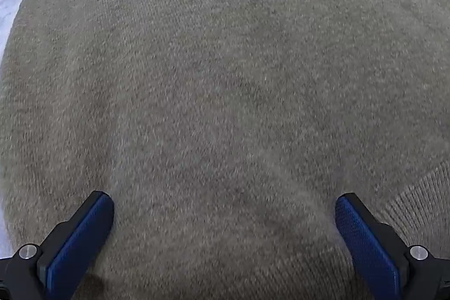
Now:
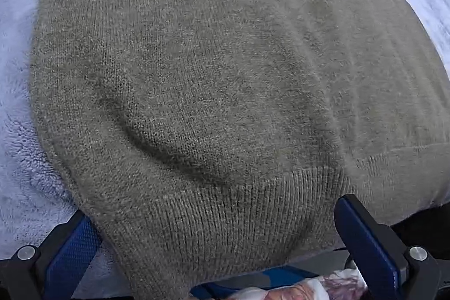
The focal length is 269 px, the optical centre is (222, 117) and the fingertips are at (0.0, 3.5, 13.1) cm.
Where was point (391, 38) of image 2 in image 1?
[401, 0]
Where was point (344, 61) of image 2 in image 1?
[320, 92]
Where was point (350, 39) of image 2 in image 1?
[325, 52]
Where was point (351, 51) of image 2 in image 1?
[331, 69]
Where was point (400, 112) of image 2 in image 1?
[432, 115]
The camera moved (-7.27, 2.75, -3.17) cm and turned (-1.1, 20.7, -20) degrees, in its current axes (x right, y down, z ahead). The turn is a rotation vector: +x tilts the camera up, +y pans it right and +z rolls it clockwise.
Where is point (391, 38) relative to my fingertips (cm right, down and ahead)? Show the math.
Same point in image 1: (401, 0)
Lens distortion: large, but it mostly cancels out here
Corrected for the turn = (401, 0) rotated by (1.1, -20.7, 20) degrees = (310, 56)
Parallax in x = 310 - 391 = -81 px
Pixels from centre = 310 - 222 = 88 px
Depth = (focal length * move right - pixels from centre * move ahead) / parallax = (269 * (-7.27) - 88 * (-3.17)) / (-81) = (-1955.63 - (-278.96)) / (-81) = -1676.67 / (-81) = 20.7 cm
Right of the camera ~ 15.8 cm
Down from the camera ~ -7.4 cm
Offset = (right, down, depth) - fingertips = (15.8, -7.4, 20.7) - (0.0, 3.5, 13.1) = (15.8, -10.9, 7.6) cm
Would closing now pinch that exact spot? no
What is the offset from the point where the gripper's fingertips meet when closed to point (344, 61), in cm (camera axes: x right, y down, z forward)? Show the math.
Same point in image 1: (320, 92)
Lens distortion: large, but it mostly cancels out here
Corrected for the turn = (320, 92) rotated by (1.1, -20.7, 20) degrees = (224, 105)
Parallax in x = 224 - 344 = -120 px
Pixels from centre = 224 - 222 = 2 px
Depth = (focal length * move right - pixels from centre * move ahead) / parallax = (269 * (-7.27) - 2 * (-3.17)) / (-120) = (-1955.63 - (-6.34)) / (-120) = -1949.29 / (-120) = 16.2 cm
Right of the camera ~ 8.1 cm
Down from the camera ~ -3.7 cm
Offset = (right, down, depth) - fingertips = (8.1, -3.7, 16.2) - (0.0, 3.5, 13.1) = (8.1, -7.2, 3.1) cm
Would closing now pinch that exact spot? no
